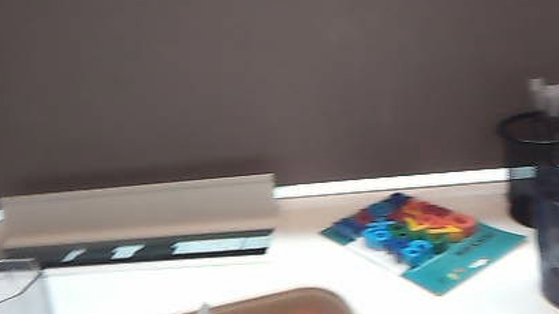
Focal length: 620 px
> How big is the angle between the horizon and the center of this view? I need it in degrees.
21
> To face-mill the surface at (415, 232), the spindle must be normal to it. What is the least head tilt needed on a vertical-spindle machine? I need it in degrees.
0
